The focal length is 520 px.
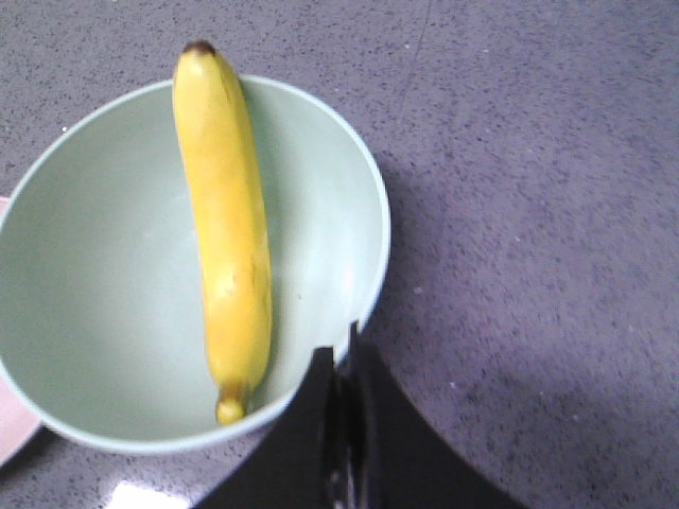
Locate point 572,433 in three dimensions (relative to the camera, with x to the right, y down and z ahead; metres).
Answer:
(0.127, 0.103, 0.284)

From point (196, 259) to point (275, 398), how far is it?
0.11 metres

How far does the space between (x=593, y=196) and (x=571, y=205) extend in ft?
0.05

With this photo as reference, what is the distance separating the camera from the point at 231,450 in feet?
0.97

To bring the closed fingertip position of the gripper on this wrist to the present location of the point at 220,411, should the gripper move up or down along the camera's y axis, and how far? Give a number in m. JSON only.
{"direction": "down", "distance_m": 0.047}

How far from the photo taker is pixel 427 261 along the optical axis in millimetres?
334

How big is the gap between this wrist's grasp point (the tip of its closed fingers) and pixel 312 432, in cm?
3.9

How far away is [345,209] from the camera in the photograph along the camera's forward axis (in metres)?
0.30

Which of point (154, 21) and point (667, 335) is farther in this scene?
point (154, 21)

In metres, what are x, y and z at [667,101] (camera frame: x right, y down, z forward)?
(0.228, -0.097, 0.362)

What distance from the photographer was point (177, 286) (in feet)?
1.09

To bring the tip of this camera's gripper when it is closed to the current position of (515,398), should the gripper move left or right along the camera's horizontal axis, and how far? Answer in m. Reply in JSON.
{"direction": "right", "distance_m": 0.097}

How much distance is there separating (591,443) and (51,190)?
320 millimetres

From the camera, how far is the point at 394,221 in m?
0.35

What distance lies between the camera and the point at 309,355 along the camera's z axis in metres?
0.29

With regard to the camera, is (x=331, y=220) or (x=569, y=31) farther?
(x=569, y=31)

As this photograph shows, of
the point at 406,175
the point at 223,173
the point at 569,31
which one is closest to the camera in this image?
the point at 223,173

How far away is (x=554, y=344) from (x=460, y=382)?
0.192ft

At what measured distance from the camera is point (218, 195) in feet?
0.92

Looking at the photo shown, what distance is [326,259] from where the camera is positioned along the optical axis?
323mm

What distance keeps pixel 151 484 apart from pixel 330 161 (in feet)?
0.68

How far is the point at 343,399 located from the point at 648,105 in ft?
1.19

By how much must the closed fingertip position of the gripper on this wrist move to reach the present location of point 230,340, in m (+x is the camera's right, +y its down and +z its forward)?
(-0.057, 0.018, 0.150)

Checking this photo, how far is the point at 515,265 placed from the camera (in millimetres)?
326

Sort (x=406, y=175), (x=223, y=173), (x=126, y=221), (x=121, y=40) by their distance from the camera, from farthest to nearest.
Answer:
(x=121, y=40)
(x=406, y=175)
(x=126, y=221)
(x=223, y=173)

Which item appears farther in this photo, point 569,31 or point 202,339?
point 569,31

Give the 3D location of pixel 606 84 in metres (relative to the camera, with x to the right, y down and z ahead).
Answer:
(0.191, -0.112, 0.373)
